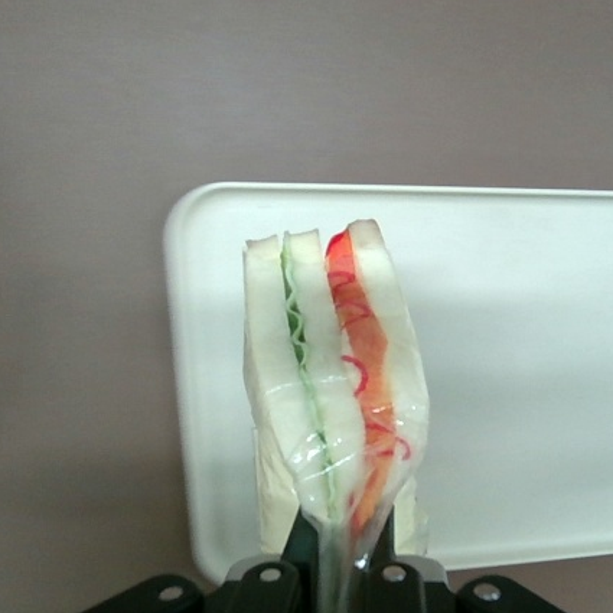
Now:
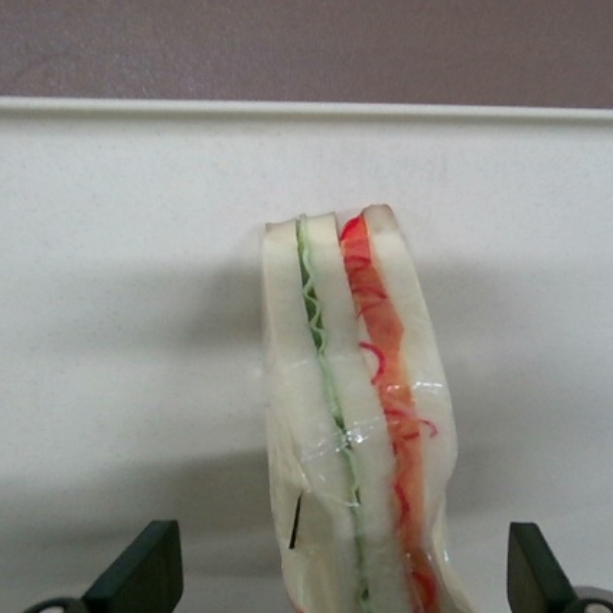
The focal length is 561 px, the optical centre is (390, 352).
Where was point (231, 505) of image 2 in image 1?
hidden
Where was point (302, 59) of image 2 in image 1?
[474, 163]
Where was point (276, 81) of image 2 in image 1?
[459, 175]
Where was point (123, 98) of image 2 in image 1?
[380, 184]
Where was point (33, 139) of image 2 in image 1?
[335, 205]
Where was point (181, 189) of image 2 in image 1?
[404, 232]
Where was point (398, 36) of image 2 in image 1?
[527, 150]
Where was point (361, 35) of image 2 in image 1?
[506, 150]
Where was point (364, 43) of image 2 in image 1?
[508, 154]
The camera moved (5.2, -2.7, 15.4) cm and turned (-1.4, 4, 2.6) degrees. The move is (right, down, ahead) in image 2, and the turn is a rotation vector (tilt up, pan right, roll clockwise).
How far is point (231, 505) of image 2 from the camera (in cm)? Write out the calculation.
Match in image 1: hidden, so can't triangulate
Estimated depth ~ 22.6 cm
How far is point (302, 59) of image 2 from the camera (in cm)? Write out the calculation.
Match in image 1: (474, 163)
Lens distortion: small
Without the rotation = (474, 163) rotated by (1.4, -4, -2.6) degrees = (426, 146)
Parallax in x = 426 - 302 = 124 px
Pixels from centre = 426 - 390 = 36 px
Depth = (focal length * move right - pixels from centre * move ahead) / parallax = (561 * 5.2 - 36 * 15.4) / 124 = (2917.2 - 554.4) / 124 = 2362.8 / 124 = 19.1 cm
